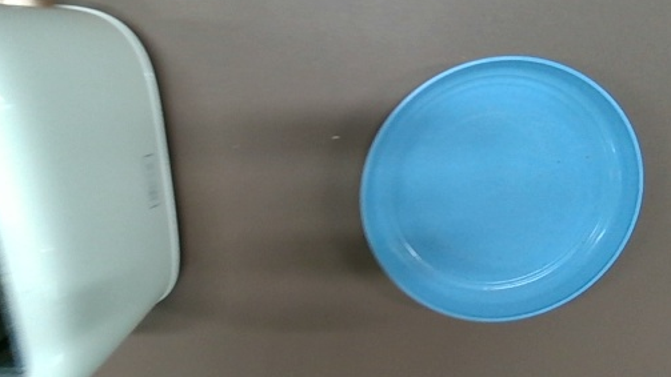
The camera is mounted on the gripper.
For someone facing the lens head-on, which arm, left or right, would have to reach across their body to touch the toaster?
Left
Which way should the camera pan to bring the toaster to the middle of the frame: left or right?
Left
